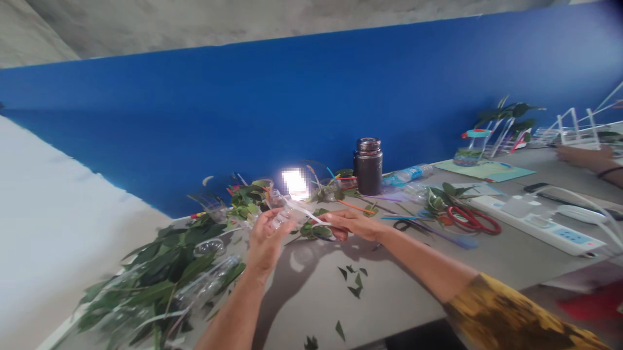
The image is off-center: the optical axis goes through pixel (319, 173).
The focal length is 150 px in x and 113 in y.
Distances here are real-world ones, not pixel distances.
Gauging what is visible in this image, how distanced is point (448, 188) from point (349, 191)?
1.057 feet

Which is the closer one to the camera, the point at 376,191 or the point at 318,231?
the point at 318,231

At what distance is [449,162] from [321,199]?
0.635 metres

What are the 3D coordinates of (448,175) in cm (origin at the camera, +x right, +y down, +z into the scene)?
(51.1, 1.0, 61.0)

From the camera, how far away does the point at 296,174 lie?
54.8 cm

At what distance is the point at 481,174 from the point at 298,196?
0.703 m

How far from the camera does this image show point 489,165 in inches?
24.93

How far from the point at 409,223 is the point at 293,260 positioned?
1.074 feet

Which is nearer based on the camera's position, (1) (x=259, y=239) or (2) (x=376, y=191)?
(1) (x=259, y=239)

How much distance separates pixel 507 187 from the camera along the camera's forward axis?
1.688ft

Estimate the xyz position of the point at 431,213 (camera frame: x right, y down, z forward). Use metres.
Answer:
(0.316, 0.150, 0.435)

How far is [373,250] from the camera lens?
1.192ft

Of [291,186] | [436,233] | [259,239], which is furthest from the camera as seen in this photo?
[291,186]

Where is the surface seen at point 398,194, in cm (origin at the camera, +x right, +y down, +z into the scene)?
(27.8, 9.9, 54.6)

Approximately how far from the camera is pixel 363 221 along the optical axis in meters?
0.299

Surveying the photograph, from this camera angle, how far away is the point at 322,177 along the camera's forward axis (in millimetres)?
560

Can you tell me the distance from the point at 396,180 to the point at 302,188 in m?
0.373

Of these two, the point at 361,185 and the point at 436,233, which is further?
the point at 361,185

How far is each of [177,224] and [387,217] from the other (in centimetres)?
71.5

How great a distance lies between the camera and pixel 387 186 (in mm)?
593

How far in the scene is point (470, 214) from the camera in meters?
0.406

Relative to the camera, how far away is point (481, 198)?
44.1 cm

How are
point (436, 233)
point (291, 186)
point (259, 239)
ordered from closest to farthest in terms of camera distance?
point (259, 239)
point (436, 233)
point (291, 186)
